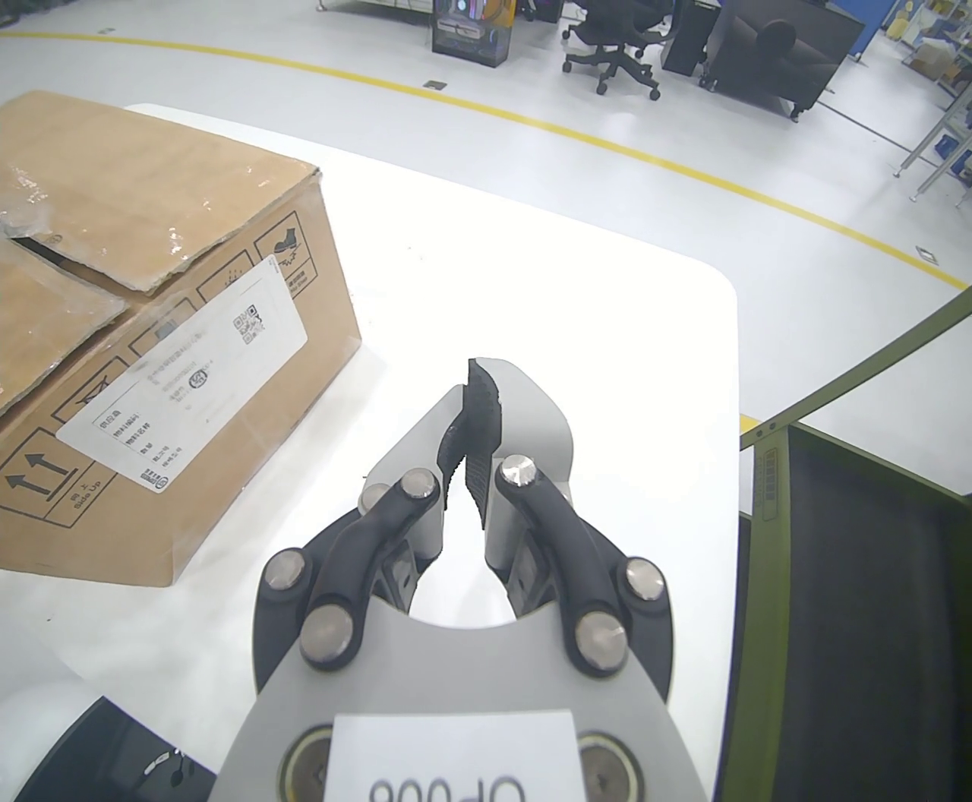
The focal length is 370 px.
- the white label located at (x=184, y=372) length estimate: 12.7 cm
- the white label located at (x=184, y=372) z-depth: 18.2 cm
